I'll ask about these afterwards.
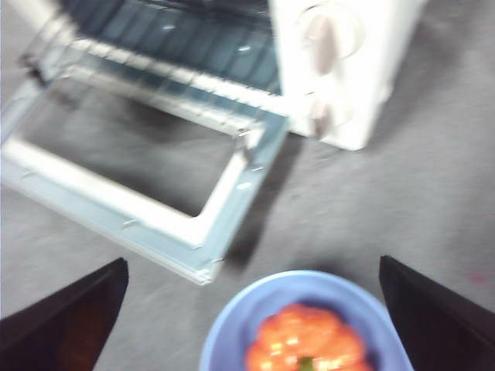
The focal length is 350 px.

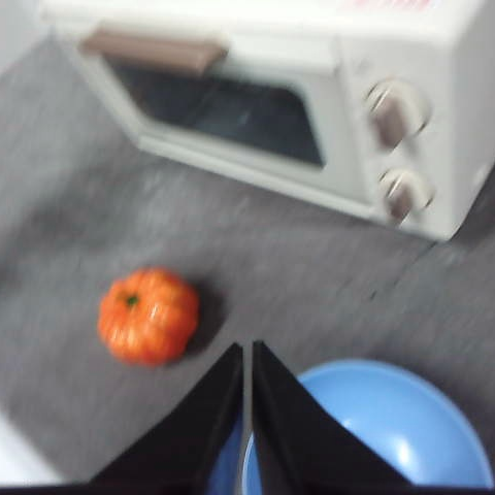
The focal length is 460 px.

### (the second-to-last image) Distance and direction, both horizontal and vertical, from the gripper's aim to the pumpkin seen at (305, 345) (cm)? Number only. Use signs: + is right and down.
3.2, 10.5

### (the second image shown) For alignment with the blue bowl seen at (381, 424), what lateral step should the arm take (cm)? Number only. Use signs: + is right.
8.9

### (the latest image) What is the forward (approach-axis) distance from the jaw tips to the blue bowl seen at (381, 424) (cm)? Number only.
13.8

